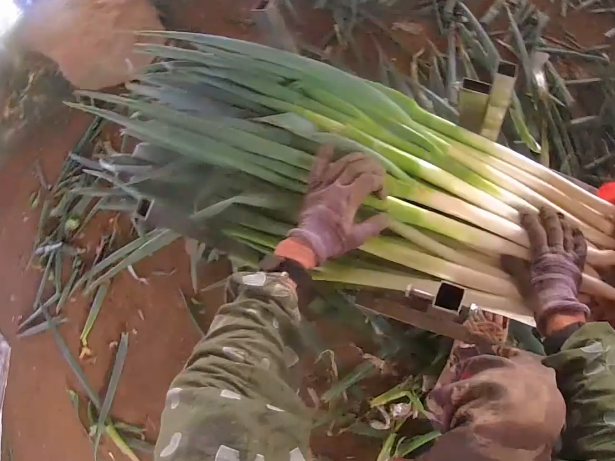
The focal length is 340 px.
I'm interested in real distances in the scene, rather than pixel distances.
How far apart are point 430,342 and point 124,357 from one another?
871 millimetres

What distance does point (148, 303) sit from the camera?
91.2 cm

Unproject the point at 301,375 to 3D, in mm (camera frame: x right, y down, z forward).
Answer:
(-17, 332, 738)

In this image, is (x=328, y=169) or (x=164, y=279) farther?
(x=164, y=279)

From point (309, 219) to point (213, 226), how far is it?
16.4 cm

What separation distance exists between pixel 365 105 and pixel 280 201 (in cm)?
19.0

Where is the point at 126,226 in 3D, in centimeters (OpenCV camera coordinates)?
(-58.9, -1.6, 99.8)

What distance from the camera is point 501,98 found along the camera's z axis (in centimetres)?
36.1

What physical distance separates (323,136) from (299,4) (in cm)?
92.5

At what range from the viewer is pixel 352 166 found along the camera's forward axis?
0.433 meters

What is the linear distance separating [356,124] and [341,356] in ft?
1.645

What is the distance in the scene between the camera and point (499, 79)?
33.4 cm

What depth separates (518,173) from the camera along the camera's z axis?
0.436 metres

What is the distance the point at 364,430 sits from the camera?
0.646m

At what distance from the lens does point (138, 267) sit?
938 mm

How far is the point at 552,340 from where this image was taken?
12.45 inches

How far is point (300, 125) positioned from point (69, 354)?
1165mm

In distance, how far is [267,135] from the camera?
19.04 inches

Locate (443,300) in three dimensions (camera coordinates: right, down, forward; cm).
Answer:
(12.3, 6.4, 28.9)
